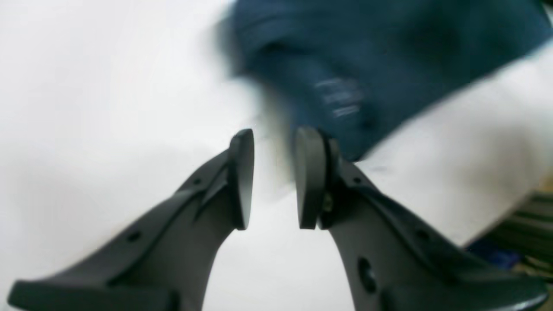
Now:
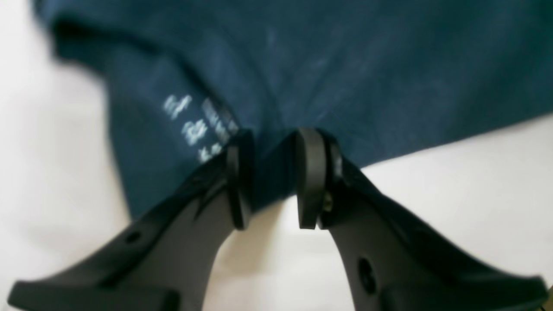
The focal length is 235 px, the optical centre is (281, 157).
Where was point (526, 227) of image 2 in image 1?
[449, 169]
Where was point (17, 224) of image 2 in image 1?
[90, 105]
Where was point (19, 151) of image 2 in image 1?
[118, 52]
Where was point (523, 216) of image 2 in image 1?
[447, 161]
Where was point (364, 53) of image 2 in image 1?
[363, 43]
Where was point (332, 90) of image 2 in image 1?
[341, 58]
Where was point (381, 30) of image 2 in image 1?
[374, 33]
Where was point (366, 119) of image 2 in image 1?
[359, 78]
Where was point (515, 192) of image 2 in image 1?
[442, 144]
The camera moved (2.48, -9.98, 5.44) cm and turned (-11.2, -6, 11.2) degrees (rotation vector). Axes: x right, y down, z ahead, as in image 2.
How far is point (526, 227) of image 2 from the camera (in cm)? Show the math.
Match in image 1: (449, 169)
Lens distortion: too large to triangulate
Depth by eye ≈ 13.2 cm
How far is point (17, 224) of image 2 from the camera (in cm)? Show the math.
Match in image 1: (90, 105)
Lens distortion: too large to triangulate
Depth by eye ≈ 15.5 cm
